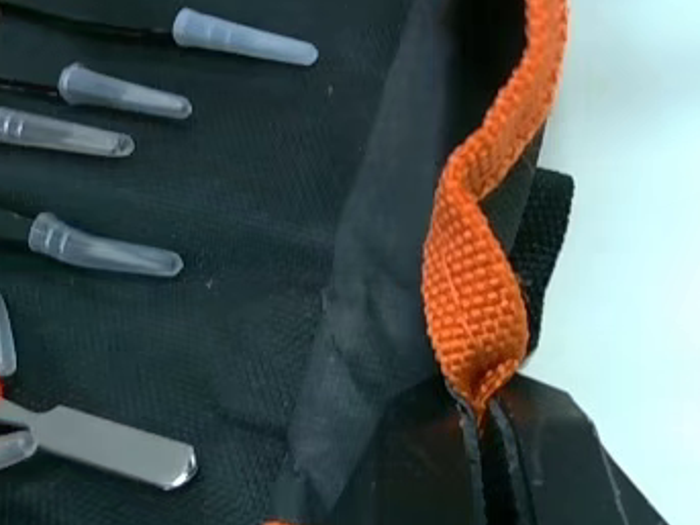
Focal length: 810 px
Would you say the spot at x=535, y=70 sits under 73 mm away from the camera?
no
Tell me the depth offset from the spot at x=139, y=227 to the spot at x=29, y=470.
-22 mm
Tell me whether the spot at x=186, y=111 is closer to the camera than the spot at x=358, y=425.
no
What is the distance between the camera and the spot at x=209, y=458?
105 mm
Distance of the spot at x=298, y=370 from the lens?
109 mm
